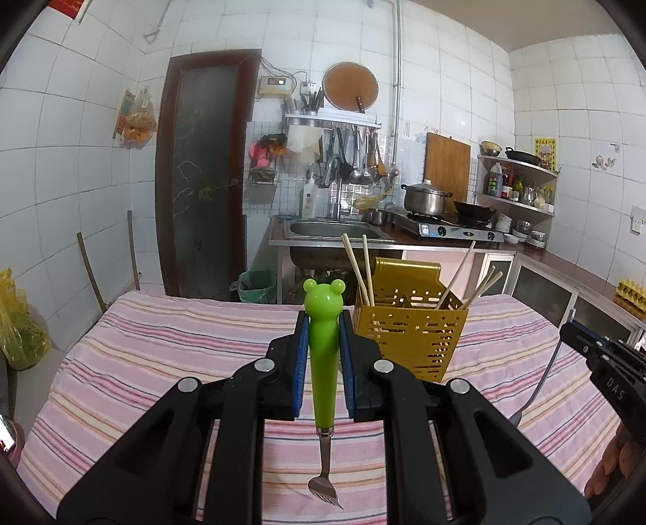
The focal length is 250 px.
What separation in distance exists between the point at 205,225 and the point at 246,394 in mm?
1669

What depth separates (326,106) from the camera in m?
1.38

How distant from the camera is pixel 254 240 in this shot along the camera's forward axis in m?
1.59

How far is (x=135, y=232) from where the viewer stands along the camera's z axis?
1417mm

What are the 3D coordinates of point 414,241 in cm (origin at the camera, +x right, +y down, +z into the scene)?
(46.1, -8.0, 119.3)

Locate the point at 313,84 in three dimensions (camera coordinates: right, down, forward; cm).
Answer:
(-5.7, -109.4, 130.7)

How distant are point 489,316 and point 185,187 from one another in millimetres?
1711

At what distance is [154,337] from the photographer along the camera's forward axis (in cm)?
34.2

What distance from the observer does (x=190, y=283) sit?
5.370ft

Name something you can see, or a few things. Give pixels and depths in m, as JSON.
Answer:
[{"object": "striped desk", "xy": [170, 347], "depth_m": 0.331}, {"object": "yellow perforated caddy", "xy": [408, 335], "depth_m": 0.304}, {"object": "green frog-handled fork", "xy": [323, 364], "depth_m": 0.113}]

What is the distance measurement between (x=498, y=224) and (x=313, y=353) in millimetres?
2214

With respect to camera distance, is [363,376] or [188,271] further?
[188,271]

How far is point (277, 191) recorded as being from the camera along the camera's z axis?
1.51 metres

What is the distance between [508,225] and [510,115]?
44.11 inches

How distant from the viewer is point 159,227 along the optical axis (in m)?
1.46

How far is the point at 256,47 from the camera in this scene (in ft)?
3.83

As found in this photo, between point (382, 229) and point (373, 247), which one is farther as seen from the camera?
point (382, 229)

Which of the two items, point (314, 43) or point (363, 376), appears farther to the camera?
point (314, 43)
